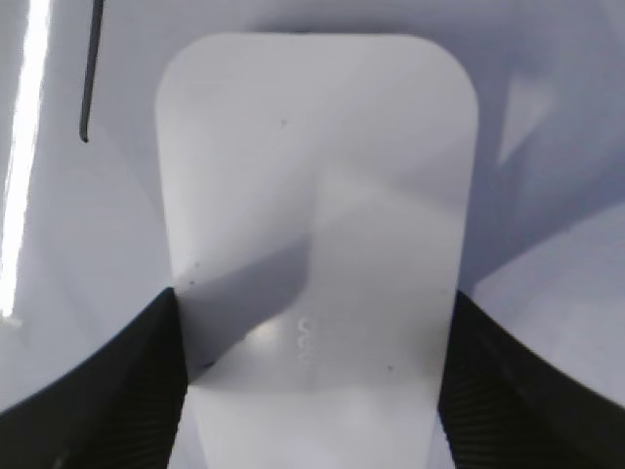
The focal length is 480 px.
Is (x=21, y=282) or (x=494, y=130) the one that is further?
(x=21, y=282)

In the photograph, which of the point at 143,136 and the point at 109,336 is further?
the point at 109,336

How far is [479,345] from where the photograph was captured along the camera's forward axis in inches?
3.49

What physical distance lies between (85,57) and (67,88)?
1.1 centimetres

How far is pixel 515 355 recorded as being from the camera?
8.5 centimetres

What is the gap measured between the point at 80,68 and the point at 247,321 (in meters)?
0.078

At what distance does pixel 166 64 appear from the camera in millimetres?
120

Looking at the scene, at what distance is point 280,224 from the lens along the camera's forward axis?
0.098 m

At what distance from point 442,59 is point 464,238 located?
0.061m

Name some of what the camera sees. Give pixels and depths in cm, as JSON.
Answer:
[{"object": "thin black marker stroke", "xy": [91, 79], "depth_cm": 12.4}, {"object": "blackboard", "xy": [317, 195], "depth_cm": 9.5}]

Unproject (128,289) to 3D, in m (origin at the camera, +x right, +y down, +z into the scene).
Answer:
(-0.061, 0.024, 0.158)

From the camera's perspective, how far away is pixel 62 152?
136mm

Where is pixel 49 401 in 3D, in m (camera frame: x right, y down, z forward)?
(-0.040, 0.028, 0.073)

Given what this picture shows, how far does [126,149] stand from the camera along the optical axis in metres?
0.133

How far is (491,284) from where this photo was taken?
13.9cm

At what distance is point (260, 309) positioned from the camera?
0.105 metres

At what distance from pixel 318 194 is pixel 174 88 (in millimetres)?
34

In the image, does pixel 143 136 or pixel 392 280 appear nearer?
pixel 392 280
